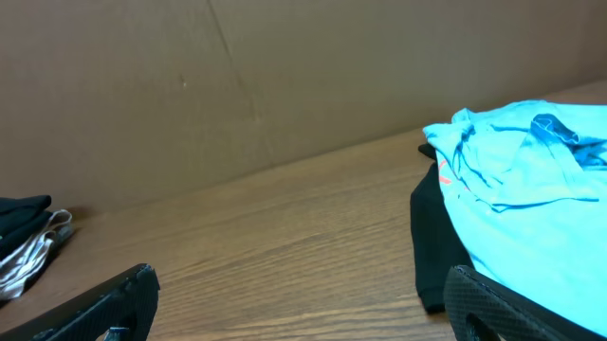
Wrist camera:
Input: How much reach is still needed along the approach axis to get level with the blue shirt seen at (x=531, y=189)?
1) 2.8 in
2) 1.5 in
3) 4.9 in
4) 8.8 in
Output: 4)
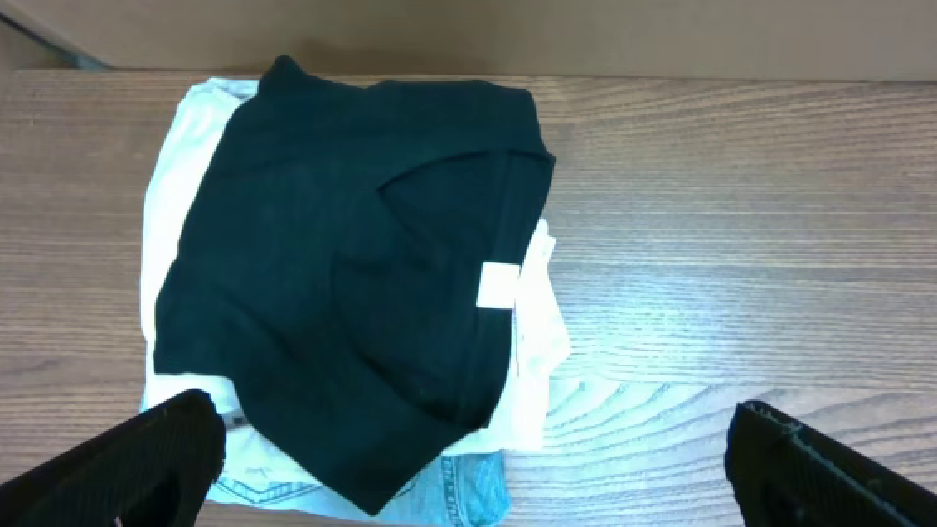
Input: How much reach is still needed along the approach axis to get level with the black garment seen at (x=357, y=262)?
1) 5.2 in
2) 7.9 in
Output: 2)
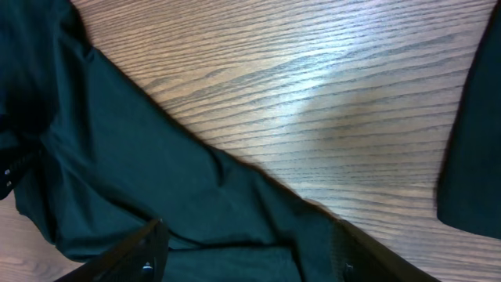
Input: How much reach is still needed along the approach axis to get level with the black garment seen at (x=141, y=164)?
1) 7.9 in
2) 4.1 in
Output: 1)
